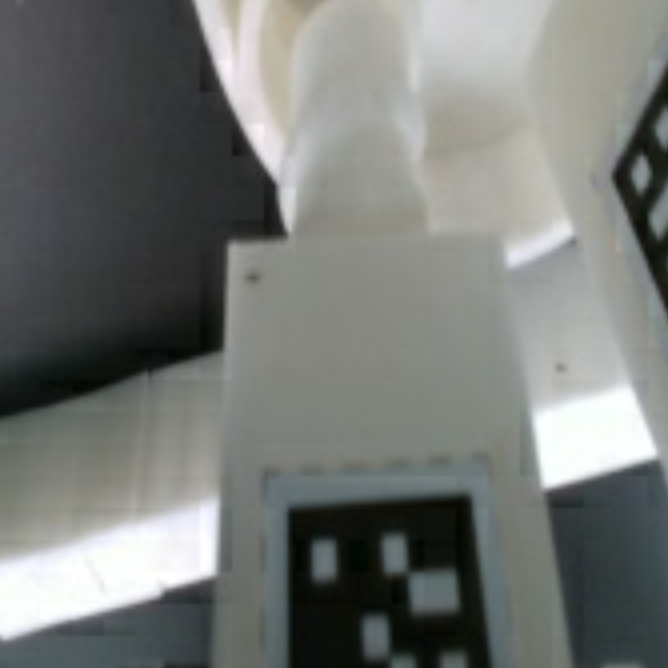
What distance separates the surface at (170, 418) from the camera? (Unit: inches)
7.1 in

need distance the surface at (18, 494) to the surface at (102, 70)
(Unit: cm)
7.9 cm

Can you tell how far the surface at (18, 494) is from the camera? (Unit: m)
0.182 m

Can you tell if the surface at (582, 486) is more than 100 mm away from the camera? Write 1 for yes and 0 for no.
1

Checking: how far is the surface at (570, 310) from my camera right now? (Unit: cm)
16.7 cm

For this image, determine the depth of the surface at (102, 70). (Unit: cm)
14.6 cm

